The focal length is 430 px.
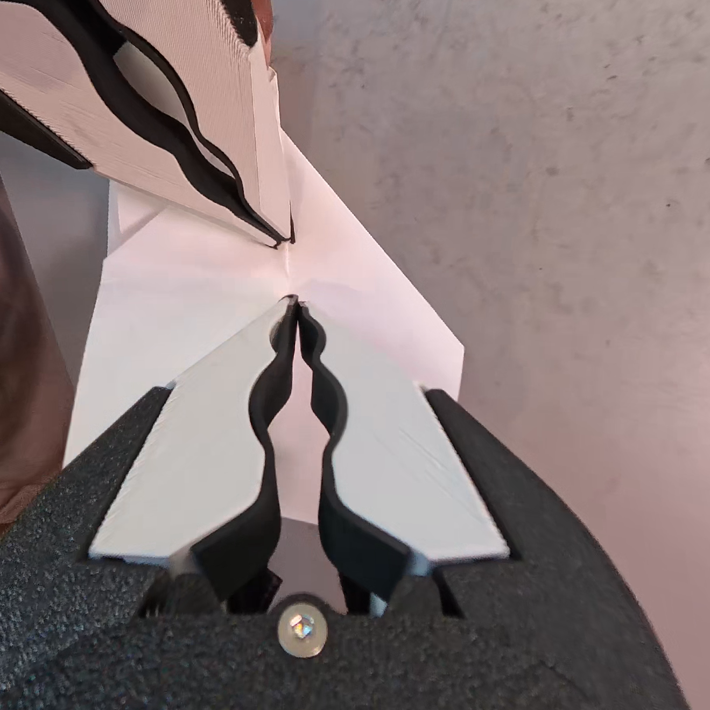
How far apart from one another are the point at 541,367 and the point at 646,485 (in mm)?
53

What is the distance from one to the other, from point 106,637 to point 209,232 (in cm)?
14.5

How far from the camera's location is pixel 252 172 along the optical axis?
0.418ft

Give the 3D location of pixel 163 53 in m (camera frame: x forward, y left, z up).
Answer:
(0.099, 0.047, 0.073)

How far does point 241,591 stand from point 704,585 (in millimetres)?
164

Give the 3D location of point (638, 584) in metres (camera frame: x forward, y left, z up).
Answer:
(0.166, -0.096, -0.080)

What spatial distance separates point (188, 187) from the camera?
12.7 cm

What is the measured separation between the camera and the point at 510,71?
153 millimetres

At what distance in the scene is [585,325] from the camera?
0.159 m

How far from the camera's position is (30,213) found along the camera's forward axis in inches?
6.62

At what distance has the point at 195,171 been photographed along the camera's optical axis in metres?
0.129

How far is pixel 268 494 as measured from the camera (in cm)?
7.2

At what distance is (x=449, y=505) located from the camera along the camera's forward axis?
74 millimetres

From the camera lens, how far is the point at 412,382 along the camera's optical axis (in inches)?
4.02

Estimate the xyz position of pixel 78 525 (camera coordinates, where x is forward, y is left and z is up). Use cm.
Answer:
(6.3, 4.4, -2.7)
